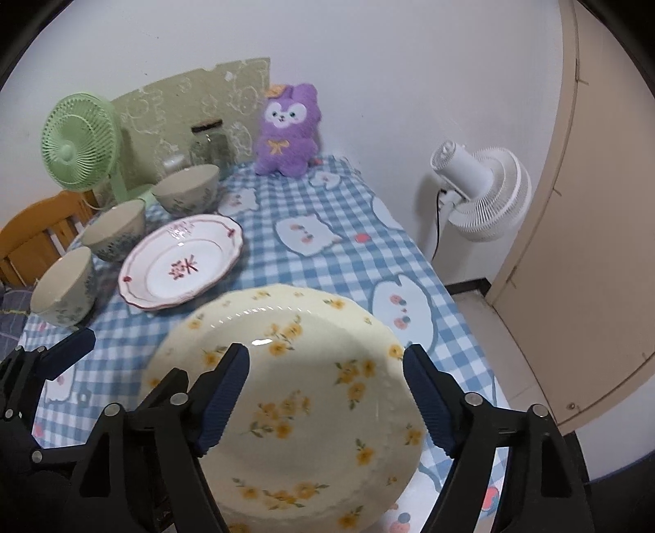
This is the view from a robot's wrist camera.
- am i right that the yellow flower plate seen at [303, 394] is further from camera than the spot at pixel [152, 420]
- yes
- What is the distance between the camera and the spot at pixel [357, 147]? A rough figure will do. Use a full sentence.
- The spot at pixel [357, 147] sits 24 inches from the camera.
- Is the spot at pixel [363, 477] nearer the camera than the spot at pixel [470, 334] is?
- yes
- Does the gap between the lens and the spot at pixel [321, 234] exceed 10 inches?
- yes
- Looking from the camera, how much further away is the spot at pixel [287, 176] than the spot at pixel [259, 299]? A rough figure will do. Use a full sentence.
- Measured from the camera, the spot at pixel [287, 176] sits behind the spot at pixel [259, 299] by 11 inches.
